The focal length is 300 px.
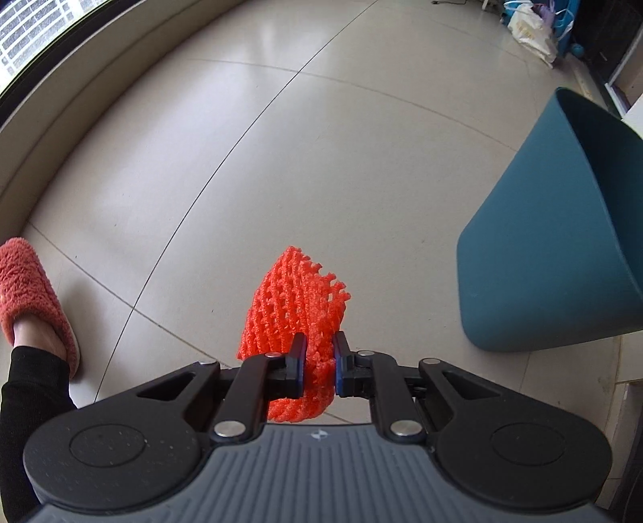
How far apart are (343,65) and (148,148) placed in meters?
0.48

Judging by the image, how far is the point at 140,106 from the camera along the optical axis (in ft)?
1.82

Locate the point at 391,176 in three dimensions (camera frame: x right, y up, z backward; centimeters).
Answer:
(12.3, 15.3, -47.3)

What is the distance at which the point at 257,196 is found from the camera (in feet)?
1.50

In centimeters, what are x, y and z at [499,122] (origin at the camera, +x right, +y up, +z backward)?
(42.4, 34.0, -54.3)

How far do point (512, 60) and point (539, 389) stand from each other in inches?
40.16

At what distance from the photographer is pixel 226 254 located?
0.42 m

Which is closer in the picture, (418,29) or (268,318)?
(268,318)

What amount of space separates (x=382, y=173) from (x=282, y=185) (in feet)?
0.55

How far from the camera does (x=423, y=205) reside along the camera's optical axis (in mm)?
454

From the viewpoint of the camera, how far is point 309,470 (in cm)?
4.7

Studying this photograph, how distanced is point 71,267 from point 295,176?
0.45 meters

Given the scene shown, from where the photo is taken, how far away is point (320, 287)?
151 millimetres

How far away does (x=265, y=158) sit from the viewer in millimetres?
485

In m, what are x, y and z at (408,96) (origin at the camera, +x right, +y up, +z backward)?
(0.196, 0.373, -0.553)

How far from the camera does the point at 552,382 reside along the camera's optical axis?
351 mm

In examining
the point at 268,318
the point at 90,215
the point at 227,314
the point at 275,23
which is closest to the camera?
the point at 268,318

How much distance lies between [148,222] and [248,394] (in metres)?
0.47

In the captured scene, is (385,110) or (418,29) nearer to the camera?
(385,110)

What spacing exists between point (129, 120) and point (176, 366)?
1.872ft

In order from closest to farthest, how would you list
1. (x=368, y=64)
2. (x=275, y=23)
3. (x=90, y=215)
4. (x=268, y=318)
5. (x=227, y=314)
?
(x=268, y=318)
(x=227, y=314)
(x=90, y=215)
(x=368, y=64)
(x=275, y=23)

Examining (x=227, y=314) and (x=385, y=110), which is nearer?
(x=227, y=314)

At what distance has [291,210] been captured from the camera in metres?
0.45
